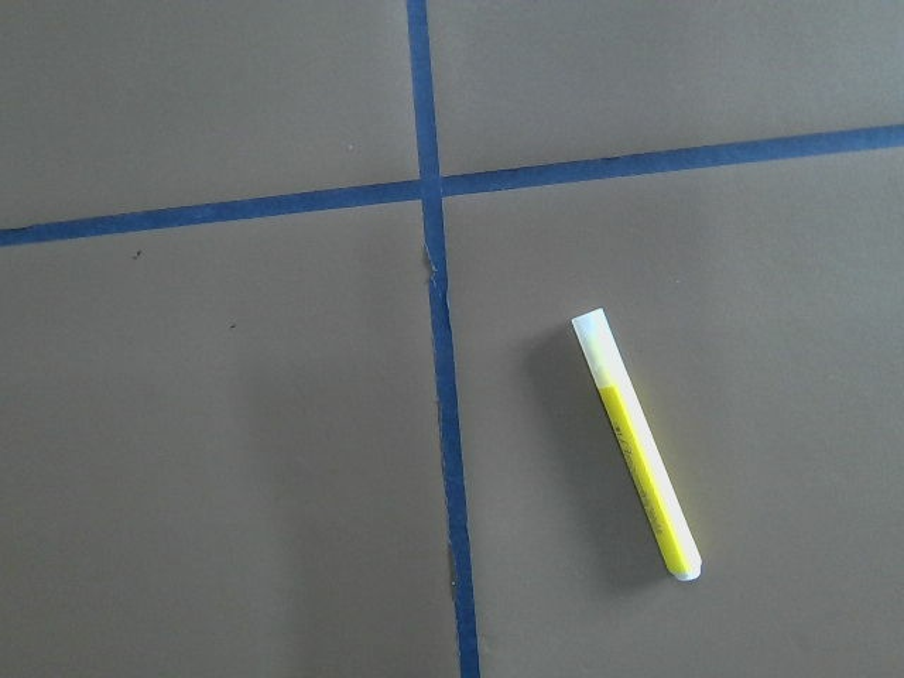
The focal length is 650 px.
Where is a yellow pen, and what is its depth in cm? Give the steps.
Position in the image: (591, 325)
Edges: (587, 314), (690, 579)
Size in pixels = √((690 − 587)² + (579 − 314)²) = 284 px
Real size ≈ 13.4 cm
Distance = focal length × real size / size in pixels = 650 × 13.4 / 284 = 30.7 cm
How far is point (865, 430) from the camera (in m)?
0.306
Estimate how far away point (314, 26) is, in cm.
33.5
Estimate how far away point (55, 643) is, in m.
0.353
